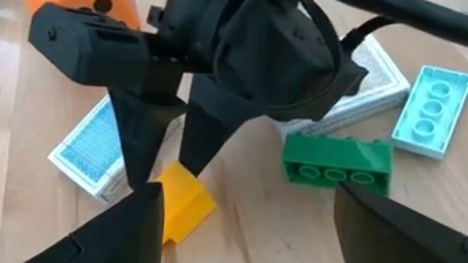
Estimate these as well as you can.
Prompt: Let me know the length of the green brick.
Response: It's about 2.4 inches long.

